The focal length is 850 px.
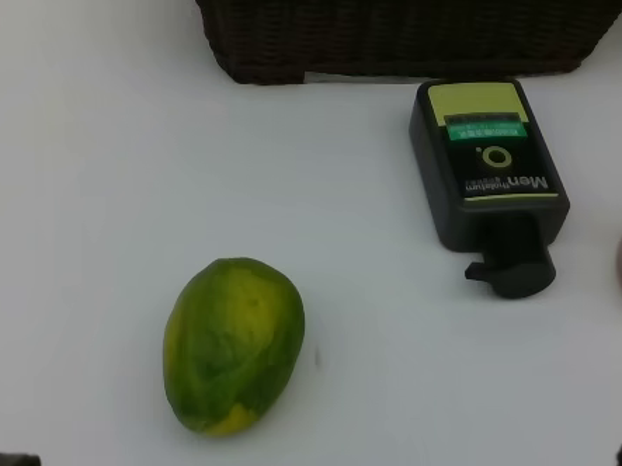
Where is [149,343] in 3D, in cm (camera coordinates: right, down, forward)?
(-7.9, 5.4, 41.5)

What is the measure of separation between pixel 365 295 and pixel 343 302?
0.013 metres

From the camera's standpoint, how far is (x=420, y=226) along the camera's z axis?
0.475m

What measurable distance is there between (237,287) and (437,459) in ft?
0.401

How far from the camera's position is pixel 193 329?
359mm

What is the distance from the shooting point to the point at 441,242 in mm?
467

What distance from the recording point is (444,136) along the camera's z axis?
47.0 cm

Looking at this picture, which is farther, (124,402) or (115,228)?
(115,228)

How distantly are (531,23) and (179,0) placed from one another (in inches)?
9.09

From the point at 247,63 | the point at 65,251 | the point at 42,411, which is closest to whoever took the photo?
the point at 42,411

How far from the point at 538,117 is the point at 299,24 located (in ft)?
0.530

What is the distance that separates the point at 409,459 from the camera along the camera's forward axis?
387mm

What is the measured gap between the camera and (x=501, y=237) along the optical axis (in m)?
0.438

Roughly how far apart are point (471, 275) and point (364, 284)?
0.181 feet

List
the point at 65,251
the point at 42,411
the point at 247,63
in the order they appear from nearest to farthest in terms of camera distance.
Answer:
the point at 42,411 → the point at 65,251 → the point at 247,63

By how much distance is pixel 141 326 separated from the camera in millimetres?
420

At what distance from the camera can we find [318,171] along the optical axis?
495 millimetres

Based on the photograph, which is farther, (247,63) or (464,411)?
(247,63)

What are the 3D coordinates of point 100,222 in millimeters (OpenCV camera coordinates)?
(-114, -6, 460)

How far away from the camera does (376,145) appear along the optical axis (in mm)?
513

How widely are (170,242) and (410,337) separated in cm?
13.7

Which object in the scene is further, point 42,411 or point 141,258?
point 141,258

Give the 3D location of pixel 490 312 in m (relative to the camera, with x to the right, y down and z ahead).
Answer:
(0.093, 0.041, 0.442)
